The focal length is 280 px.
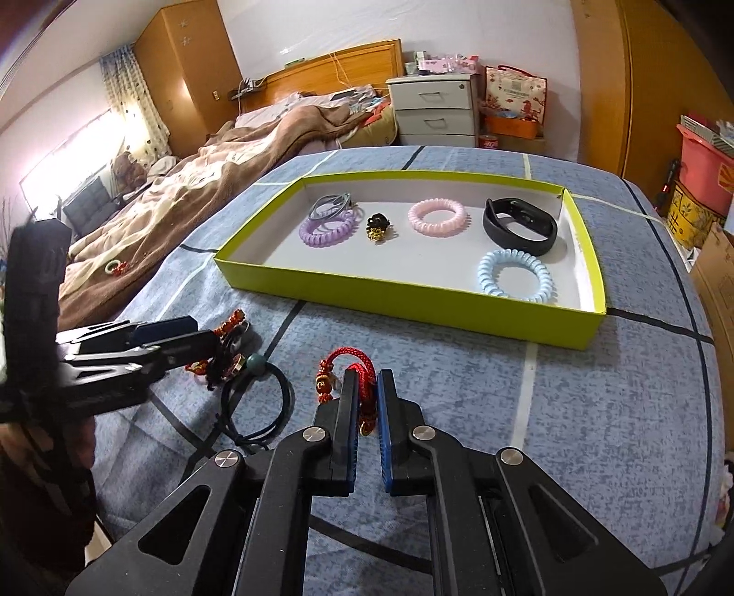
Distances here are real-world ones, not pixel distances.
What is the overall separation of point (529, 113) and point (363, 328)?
1598 millimetres

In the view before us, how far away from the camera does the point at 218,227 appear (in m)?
0.333

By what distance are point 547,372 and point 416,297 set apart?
0.276 ft

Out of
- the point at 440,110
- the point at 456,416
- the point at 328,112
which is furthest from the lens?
the point at 328,112

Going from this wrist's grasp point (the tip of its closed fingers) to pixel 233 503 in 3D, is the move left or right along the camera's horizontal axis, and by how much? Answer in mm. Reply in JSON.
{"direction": "left", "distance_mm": 33}

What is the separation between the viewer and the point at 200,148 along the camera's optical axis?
1.519 meters

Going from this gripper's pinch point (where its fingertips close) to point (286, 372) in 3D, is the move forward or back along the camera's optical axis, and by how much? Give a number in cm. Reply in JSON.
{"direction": "forward", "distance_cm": 3.2}

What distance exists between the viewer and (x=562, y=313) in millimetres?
114

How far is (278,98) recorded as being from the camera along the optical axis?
1.643 metres

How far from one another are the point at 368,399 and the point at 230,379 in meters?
0.096

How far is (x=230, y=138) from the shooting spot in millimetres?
1444

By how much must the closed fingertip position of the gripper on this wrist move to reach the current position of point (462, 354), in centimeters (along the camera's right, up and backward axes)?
(5.2, 1.1, -1.7)

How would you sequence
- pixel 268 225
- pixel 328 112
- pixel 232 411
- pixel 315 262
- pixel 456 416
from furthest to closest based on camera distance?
1. pixel 328 112
2. pixel 268 225
3. pixel 315 262
4. pixel 232 411
5. pixel 456 416

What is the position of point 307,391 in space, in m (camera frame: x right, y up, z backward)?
(-0.032, -0.047, -0.151)

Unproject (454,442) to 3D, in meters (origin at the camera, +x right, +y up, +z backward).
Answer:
(0.026, -0.039, -0.072)

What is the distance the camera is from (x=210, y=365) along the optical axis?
163 mm

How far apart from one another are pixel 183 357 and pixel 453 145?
141.0 centimetres

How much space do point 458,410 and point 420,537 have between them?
0.064 meters

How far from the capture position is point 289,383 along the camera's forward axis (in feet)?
0.513

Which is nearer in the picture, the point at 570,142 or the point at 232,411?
the point at 232,411

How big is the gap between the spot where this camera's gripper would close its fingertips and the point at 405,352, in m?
0.036

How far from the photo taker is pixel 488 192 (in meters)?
0.222

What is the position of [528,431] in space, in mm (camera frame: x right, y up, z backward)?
(79, -59, -110)

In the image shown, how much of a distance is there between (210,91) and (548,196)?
8.236ft

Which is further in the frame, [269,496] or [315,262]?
[315,262]

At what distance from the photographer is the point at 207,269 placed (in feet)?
0.877

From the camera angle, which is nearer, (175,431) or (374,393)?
(374,393)
